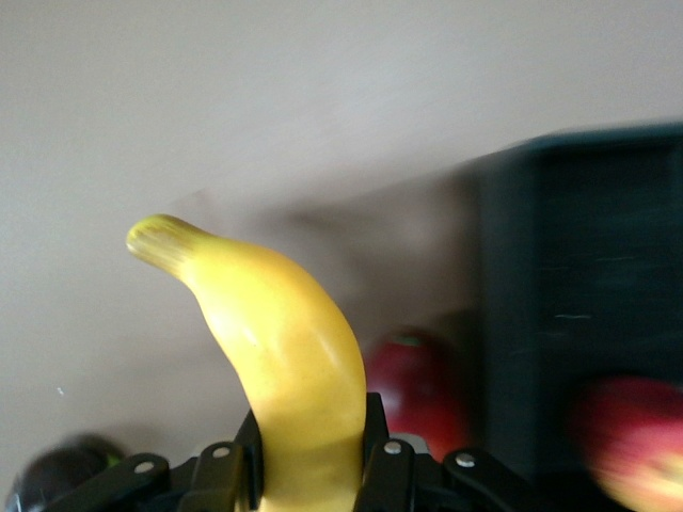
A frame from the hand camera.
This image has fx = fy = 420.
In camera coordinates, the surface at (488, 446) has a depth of 11.2 in.
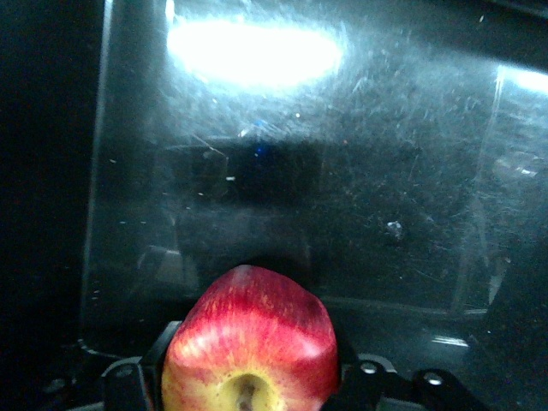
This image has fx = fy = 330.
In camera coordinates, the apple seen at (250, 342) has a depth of 4.7 in.
